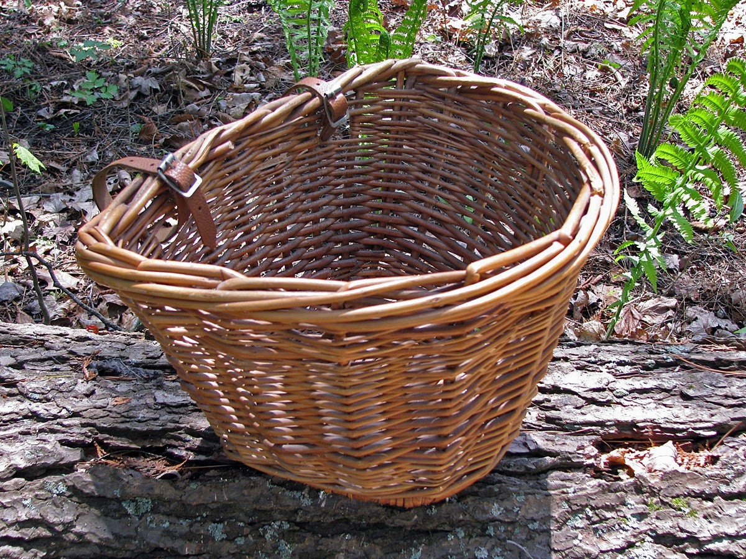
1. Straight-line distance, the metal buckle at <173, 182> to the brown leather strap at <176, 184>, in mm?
~2 mm
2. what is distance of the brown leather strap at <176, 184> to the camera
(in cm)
Roughly 60.4 cm from the viewpoint.
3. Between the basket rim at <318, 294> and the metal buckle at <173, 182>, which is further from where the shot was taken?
It would be the metal buckle.
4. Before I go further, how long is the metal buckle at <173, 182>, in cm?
I'd guess 3.0 cm.
